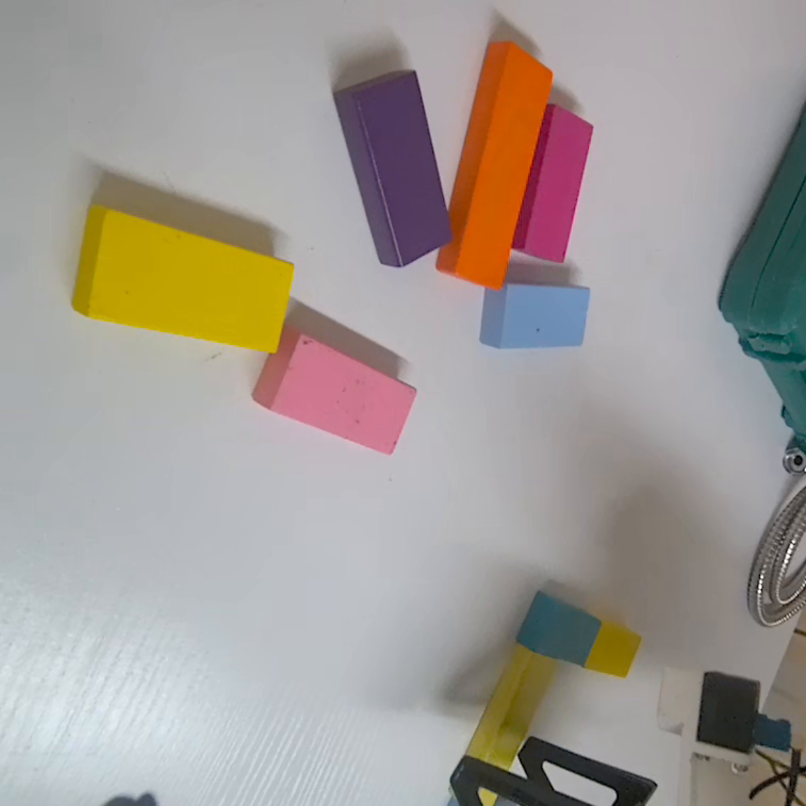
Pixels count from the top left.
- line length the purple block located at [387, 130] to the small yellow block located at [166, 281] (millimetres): 93
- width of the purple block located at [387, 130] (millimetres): 31
